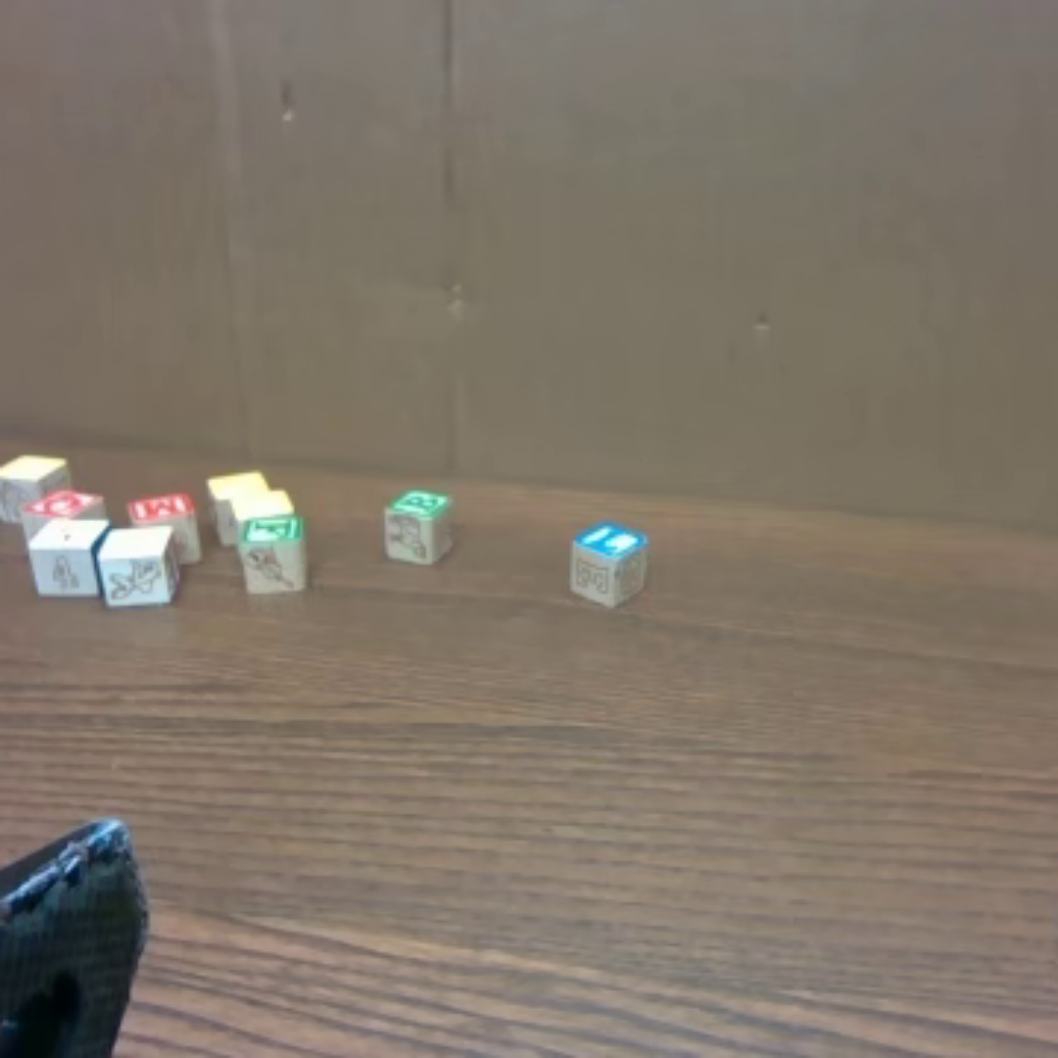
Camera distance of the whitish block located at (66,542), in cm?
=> It's about 47.3 cm away.
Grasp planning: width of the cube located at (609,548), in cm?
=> 3.8 cm wide.
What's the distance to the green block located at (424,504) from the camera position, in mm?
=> The green block located at (424,504) sits about 530 mm away.
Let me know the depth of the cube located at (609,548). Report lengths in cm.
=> The camera is 49.3 cm from the cube located at (609,548).
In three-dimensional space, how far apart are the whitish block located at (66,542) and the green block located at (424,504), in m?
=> Straight line: 0.180 m.
